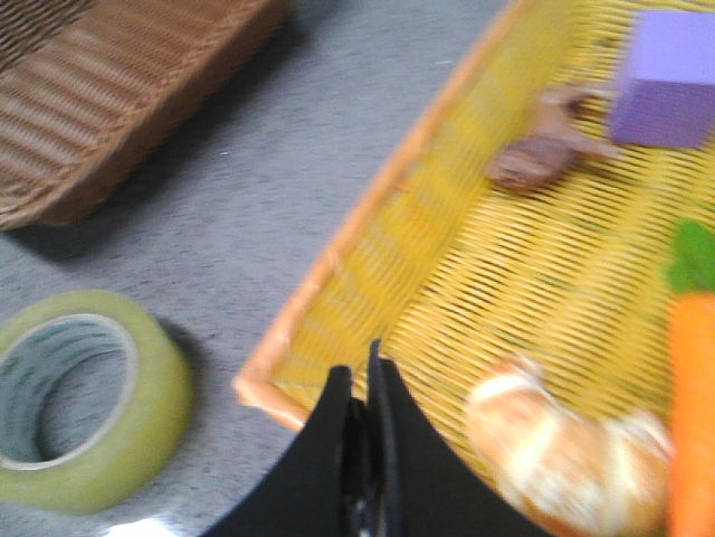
What's the camera depth reading for the point at (545,102)? Round it.
Answer: about 15 in
What's the camera depth reading for the point at (447,368)? Round it.
Answer: about 12 in
What's the camera depth reading for the point at (154,445)? Round it.
Answer: about 11 in
What's the camera depth reading for the point at (148,307)? Round it.
Answer: about 14 in
